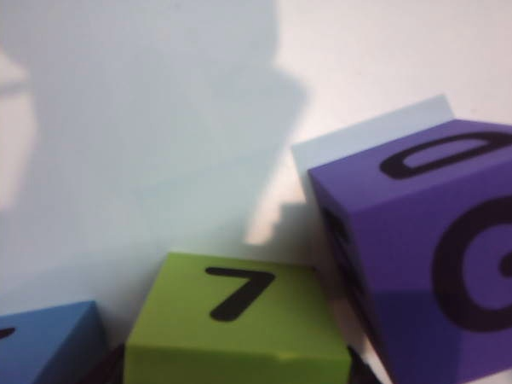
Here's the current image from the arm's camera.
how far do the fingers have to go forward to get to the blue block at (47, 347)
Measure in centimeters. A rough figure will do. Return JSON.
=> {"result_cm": 1}
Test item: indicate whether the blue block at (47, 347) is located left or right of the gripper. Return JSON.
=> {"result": "left"}
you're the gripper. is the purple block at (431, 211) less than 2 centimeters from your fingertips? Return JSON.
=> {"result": false}
